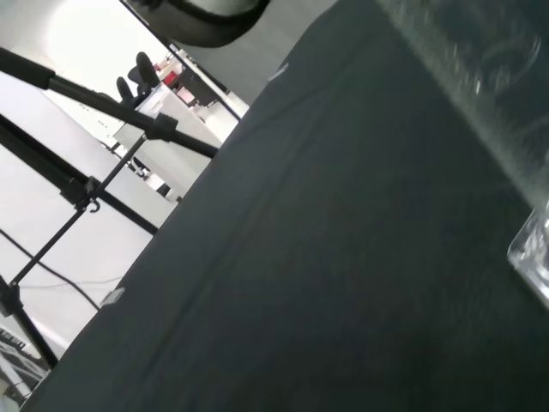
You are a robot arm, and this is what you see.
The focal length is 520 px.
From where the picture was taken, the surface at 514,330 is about 180 mm away.
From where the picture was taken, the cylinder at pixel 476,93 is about 316 mm away.
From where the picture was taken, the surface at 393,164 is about 330 mm away.
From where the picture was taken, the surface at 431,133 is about 321 mm away.
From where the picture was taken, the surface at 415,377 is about 198 mm away.
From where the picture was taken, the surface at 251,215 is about 456 mm away.
